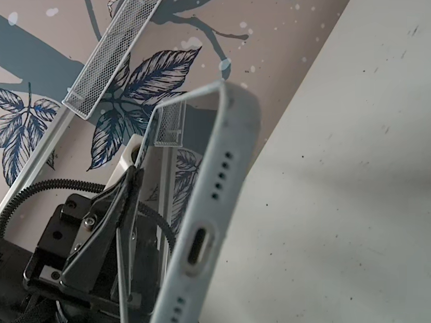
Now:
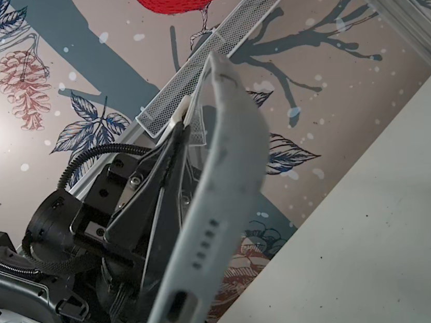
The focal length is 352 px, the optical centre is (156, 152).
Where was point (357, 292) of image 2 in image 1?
[300, 234]
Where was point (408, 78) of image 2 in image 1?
[327, 11]
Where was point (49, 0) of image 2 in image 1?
out of view
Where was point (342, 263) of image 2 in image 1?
[286, 207]
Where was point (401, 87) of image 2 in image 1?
[322, 21]
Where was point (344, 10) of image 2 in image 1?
out of view
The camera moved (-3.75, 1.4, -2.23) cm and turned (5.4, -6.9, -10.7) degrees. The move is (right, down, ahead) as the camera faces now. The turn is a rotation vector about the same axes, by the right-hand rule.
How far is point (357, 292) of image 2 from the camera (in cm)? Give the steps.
In image 1: (300, 234)
Lens distortion: small, but non-square pixels can throw off triangulation
Estimated depth ~ 43.6 cm
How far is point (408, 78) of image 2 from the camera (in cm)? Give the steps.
In image 1: (327, 11)
Lens distortion: small, but non-square pixels can throw off triangulation
Estimated depth ~ 75.2 cm
